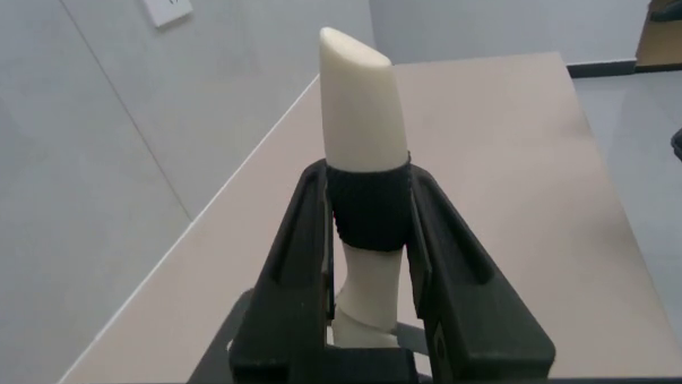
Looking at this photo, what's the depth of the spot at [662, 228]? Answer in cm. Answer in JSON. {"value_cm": 139.3}
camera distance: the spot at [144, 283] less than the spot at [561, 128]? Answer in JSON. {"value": true}
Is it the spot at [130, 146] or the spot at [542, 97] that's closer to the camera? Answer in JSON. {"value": "spot at [130, 146]"}
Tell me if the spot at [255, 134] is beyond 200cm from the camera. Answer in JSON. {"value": false}
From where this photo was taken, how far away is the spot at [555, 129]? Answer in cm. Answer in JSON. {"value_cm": 62.8}
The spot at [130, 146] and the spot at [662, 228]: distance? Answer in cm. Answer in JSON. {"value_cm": 176.5}
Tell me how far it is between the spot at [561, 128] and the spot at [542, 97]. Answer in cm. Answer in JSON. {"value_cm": 12.2}
